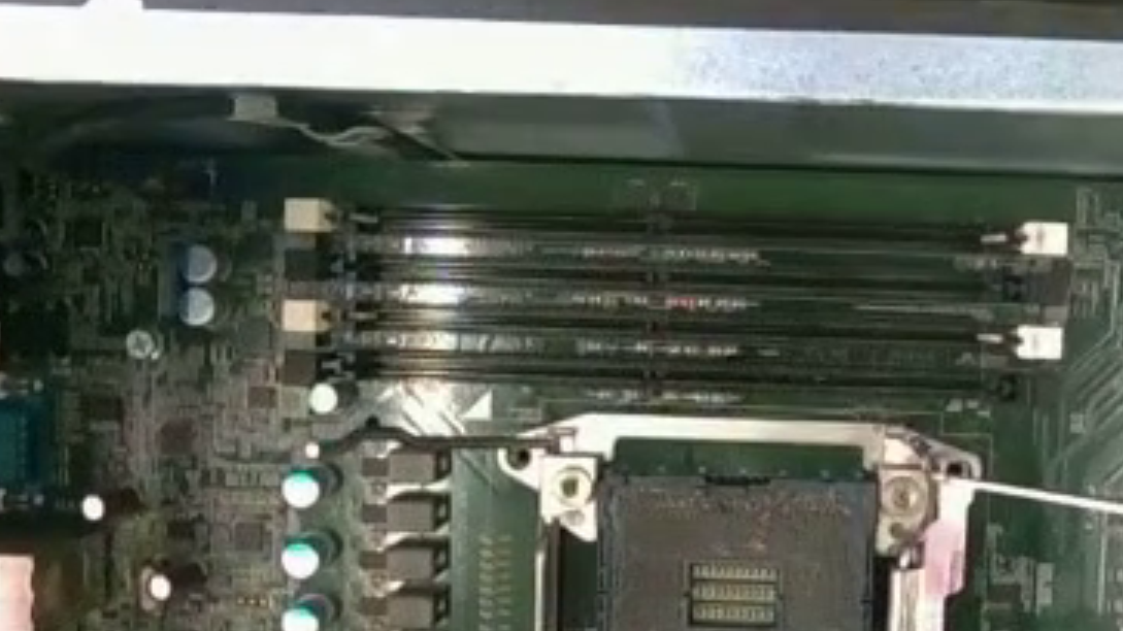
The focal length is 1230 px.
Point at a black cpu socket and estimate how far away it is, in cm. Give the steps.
Position in the image: (744, 583)
Edge pixels: (601, 586), (870, 586)
Span in the image = 870 - 601 = 269 px
Actual span: about 5.8 cm
Depth = focal length * actual span / span in the image = 1230 * 5.8 / 269 = 26.5 cm
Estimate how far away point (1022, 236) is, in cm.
24.6
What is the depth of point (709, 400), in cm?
26.3
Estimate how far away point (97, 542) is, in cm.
26.3
